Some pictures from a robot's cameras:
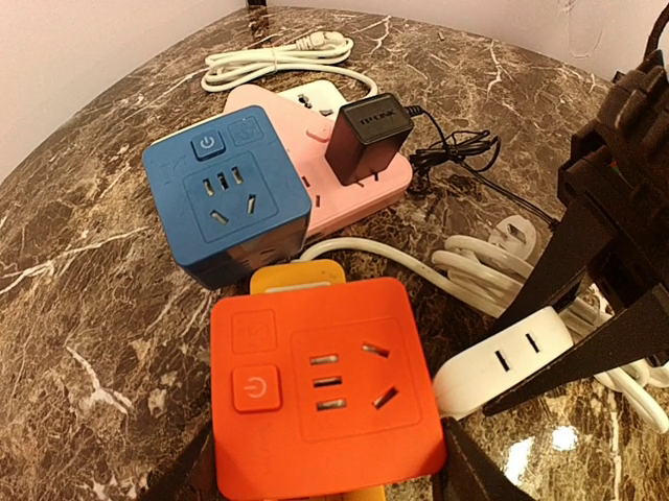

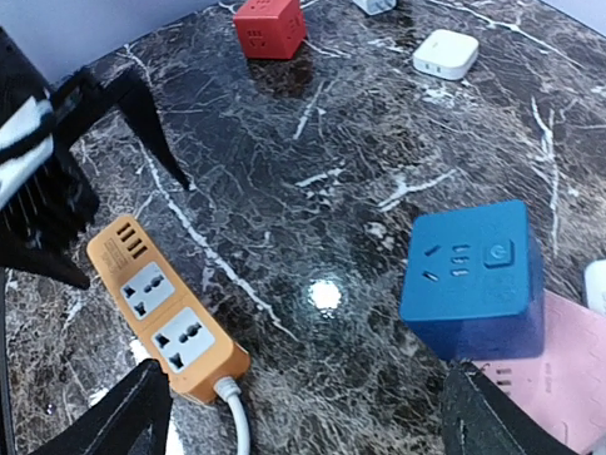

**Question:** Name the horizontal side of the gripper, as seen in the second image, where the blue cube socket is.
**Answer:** right

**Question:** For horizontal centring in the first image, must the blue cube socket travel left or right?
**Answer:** right

